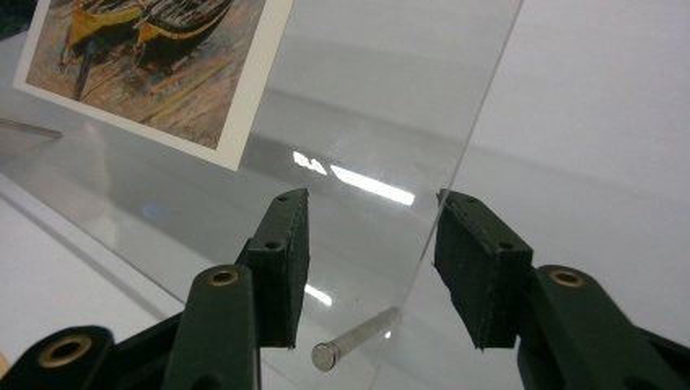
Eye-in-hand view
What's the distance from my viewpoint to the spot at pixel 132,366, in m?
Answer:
0.060
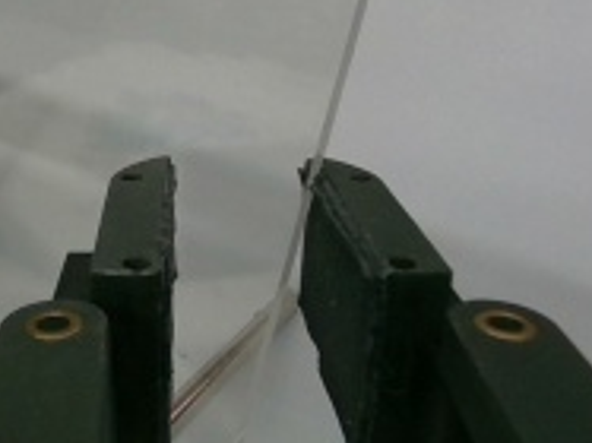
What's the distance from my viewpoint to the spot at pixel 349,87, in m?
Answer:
0.227
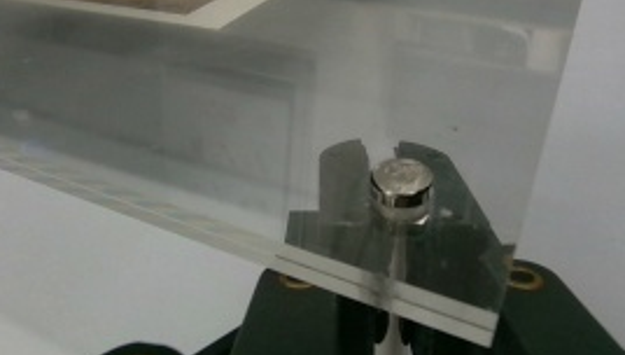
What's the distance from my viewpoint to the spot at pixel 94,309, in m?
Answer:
0.141
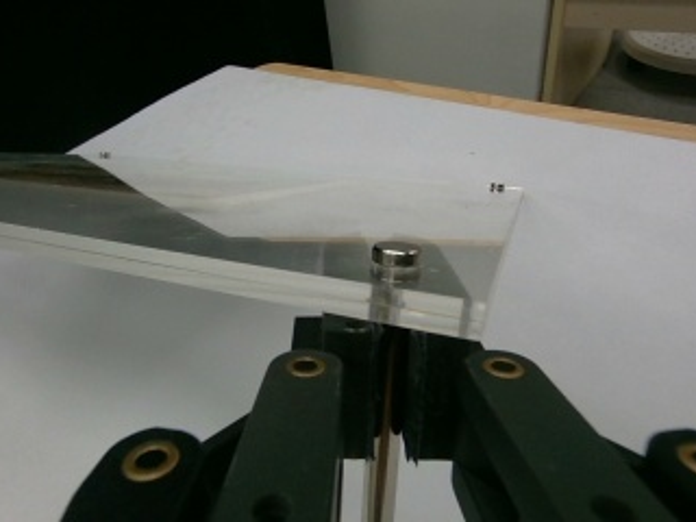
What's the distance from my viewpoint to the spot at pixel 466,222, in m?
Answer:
0.256
